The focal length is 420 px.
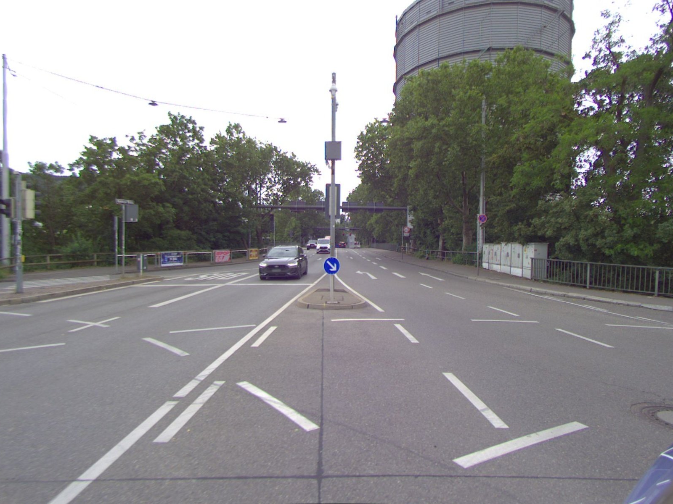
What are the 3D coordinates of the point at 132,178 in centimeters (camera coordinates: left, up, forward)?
(1336, 461, 2732)

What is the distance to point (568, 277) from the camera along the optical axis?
17.0m

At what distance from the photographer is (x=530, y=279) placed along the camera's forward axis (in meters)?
17.8

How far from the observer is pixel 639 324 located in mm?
8703

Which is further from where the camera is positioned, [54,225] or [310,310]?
[54,225]

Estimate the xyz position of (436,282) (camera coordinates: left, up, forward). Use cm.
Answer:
(-410, -119, 1713)

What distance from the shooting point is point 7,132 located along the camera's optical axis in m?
22.8

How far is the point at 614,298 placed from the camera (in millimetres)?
13101

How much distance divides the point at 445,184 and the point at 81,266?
24.2 metres

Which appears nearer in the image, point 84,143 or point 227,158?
point 84,143

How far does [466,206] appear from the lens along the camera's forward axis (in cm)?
3016

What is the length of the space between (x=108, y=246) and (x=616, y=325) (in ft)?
93.4

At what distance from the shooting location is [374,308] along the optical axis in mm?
9551

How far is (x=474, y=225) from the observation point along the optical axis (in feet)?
99.1

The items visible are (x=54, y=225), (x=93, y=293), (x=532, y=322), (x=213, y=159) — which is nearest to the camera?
(x=532, y=322)

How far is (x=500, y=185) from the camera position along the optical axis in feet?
72.4

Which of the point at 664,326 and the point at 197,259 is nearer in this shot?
the point at 664,326

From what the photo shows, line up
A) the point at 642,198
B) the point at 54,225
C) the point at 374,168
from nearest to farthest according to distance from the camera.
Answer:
the point at 642,198, the point at 54,225, the point at 374,168

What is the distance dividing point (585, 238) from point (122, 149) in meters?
28.5

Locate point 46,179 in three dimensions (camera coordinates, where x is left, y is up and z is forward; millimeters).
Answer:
(21282, 5088, 30659)

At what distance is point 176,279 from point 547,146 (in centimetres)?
1858

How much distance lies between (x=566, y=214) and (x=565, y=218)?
31 centimetres

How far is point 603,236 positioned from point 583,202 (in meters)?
2.75
